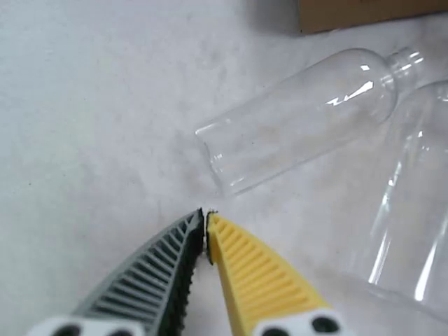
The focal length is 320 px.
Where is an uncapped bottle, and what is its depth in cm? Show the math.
Pixel: (301, 122)
Opposite edges: (209, 163), (440, 48)
Apparent span = sqrt((440 - 209)**2 + (163 - 48)**2) = 258 px
Real span ~ 13.6 cm
Depth = focal length * real span / apparent span = 320 * 13.6 / 258 = 16.9 cm
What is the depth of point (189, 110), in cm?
19.8
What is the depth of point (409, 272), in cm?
13.6
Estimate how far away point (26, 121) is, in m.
0.236
